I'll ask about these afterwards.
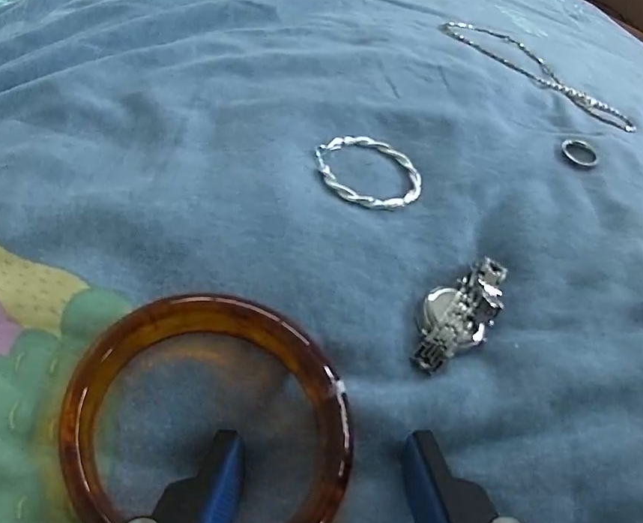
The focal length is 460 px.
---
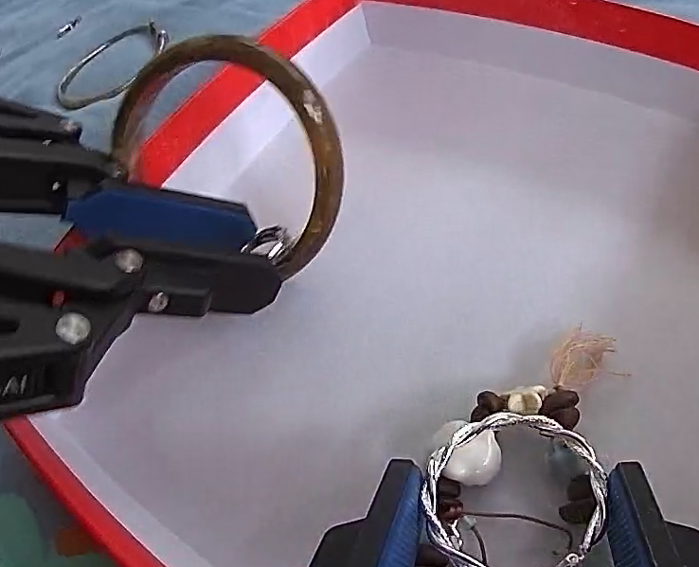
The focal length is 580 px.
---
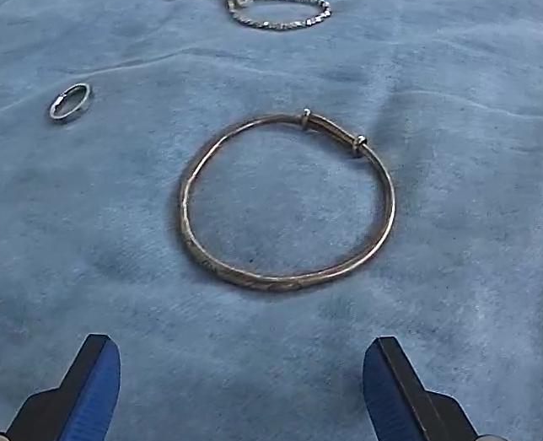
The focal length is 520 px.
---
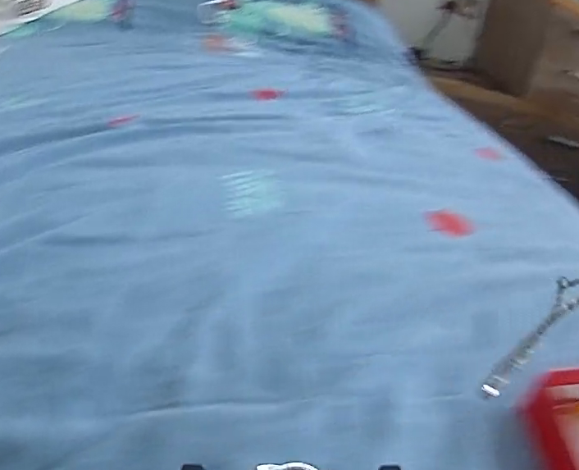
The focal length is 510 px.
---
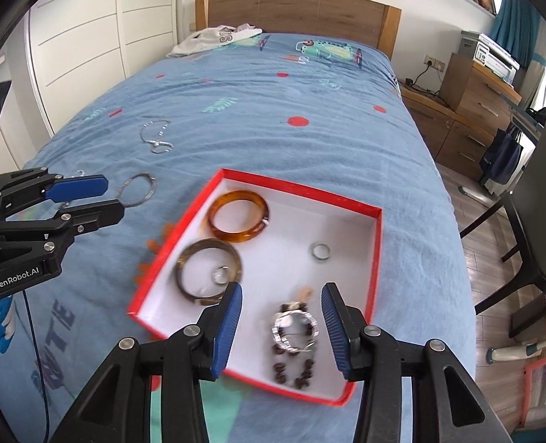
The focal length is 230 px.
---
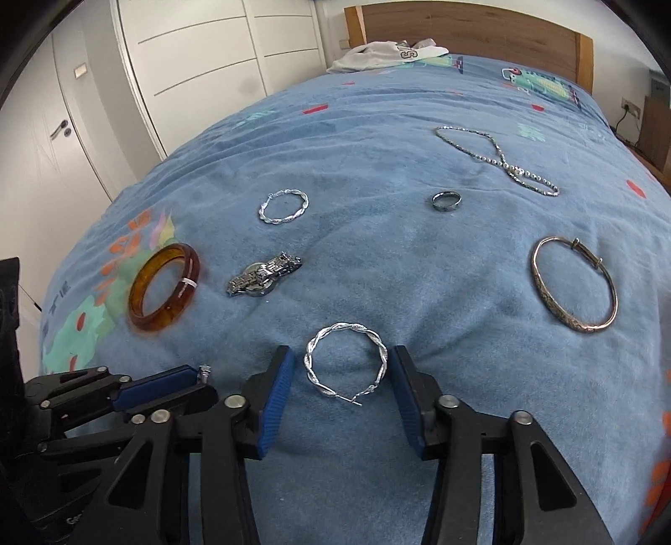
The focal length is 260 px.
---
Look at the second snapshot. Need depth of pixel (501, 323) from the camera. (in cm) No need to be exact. Approximately 15cm.
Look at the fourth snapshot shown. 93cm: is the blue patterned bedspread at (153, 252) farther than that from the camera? no
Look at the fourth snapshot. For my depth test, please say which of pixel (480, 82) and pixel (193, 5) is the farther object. It's pixel (480, 82).
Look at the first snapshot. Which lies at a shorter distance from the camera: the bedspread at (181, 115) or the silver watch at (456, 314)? Closer: the silver watch
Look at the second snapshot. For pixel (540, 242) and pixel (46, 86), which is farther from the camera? Pixel (46, 86), it's more distant.
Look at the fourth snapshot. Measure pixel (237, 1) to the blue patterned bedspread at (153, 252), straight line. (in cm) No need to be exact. approx 106cm
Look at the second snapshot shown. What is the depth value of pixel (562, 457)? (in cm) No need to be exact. Around 12cm.
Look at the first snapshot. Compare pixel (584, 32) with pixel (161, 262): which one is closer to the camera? Pixel (161, 262) is the nearer one.
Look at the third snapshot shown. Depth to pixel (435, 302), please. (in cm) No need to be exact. Looks like 14cm.
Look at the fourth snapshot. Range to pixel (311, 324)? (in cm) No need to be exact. Somewhere near 33cm.
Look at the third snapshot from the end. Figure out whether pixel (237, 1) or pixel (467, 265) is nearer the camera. Pixel (467, 265), it seems.
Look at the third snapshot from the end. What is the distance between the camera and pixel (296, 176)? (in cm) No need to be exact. The camera is 53cm from pixel (296, 176).
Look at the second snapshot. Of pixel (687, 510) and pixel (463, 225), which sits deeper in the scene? The farther one is pixel (463, 225).
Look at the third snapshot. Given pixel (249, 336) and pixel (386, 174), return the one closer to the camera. Pixel (249, 336) is closest.
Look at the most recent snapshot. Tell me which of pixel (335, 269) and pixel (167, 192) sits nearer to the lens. I'd say pixel (335, 269).
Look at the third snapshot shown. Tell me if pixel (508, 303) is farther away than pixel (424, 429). yes
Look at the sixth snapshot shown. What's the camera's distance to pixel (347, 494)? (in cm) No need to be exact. It's about 7cm away.
